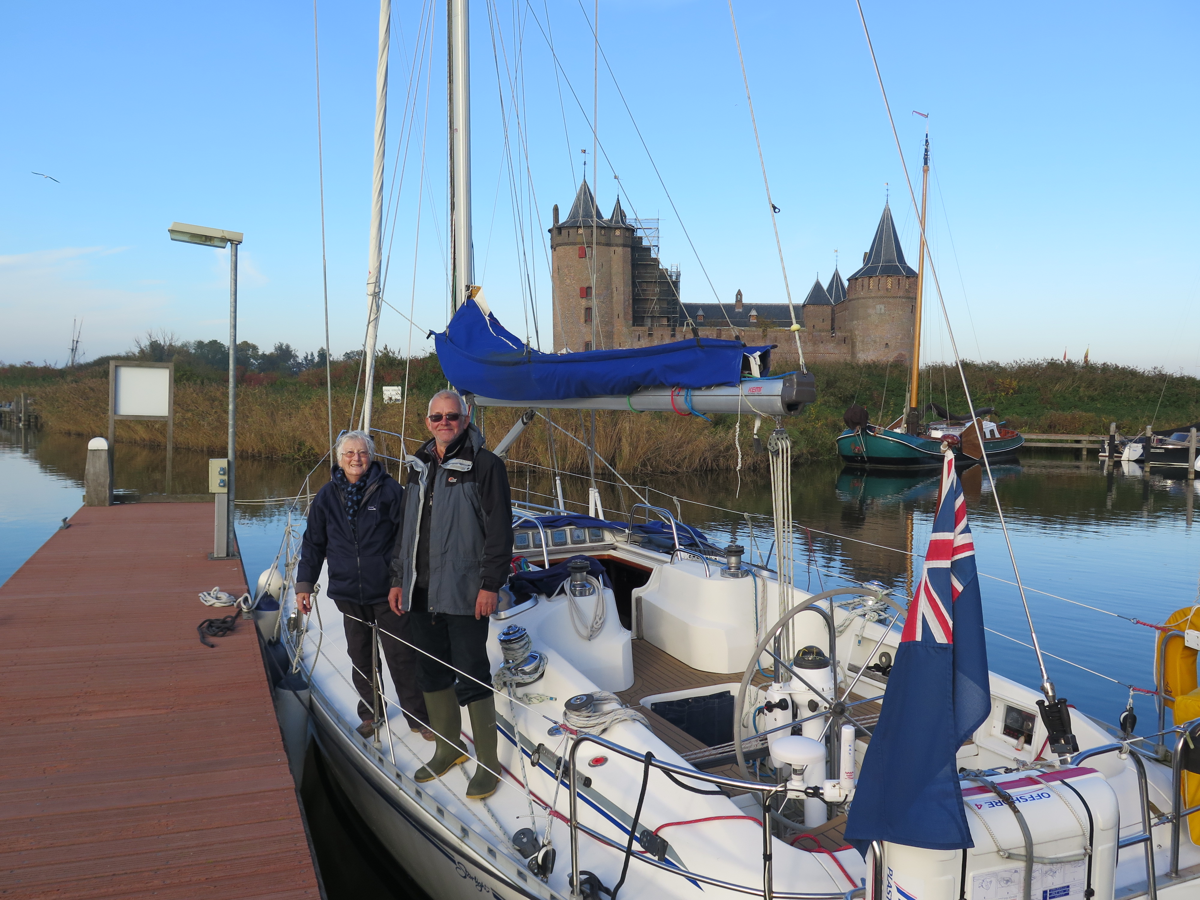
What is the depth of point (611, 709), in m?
3.199
